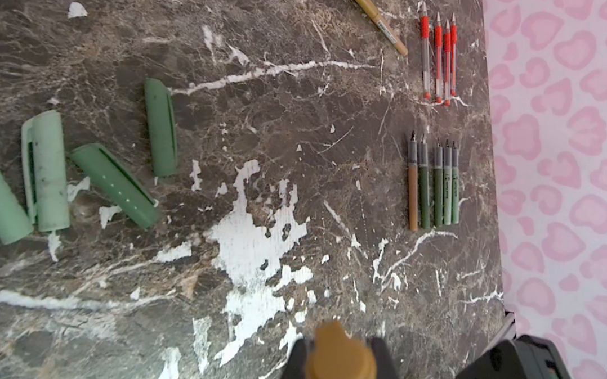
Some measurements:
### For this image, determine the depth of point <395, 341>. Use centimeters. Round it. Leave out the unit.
46

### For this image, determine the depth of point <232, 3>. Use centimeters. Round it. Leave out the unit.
29

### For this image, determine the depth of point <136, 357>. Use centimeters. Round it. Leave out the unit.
25

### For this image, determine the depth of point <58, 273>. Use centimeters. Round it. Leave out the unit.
22

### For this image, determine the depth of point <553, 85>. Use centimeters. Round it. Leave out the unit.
71

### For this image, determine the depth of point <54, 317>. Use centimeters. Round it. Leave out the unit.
22

